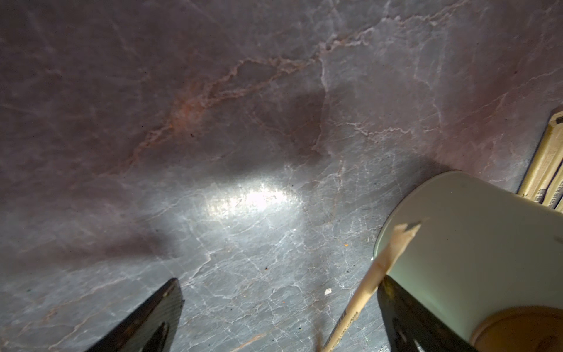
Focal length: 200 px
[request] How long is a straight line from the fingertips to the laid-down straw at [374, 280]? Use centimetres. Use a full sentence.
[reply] From the fingertips, the distance to the laid-down straw at [374, 280] comes to 4.4cm.
